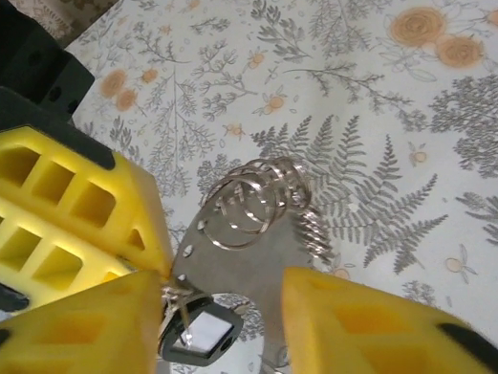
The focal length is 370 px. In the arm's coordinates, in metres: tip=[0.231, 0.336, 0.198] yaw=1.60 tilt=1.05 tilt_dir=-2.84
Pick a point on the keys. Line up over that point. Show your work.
Keys: pixel (199, 338)
Where the gripper would land: (345, 334)
Gap right in the image ≈ -0.021 m
Gap up in the image ≈ -0.009 m
Image right, in the arm's axes = (cos(yaw), sin(yaw)) = (cos(1.60), sin(1.60)) = (-0.029, 1.000)
Image up, in the arm's axes = (-sin(yaw), cos(yaw)) = (-1.000, -0.029)
Move = gap right × image right + gap up × image up = -0.021 × (-0.029, 1.000) + (-0.009) × (-1.000, -0.029) = (0.010, -0.021) m
Goal = tip + move = (0.231, 0.336) + (0.010, -0.021) = (0.241, 0.315) m
Distance to move = √(0.010² + (-0.021)²) = 0.023 m
Already lined up (within 0.02 m)? 0.023 ≥ 0.02, so no
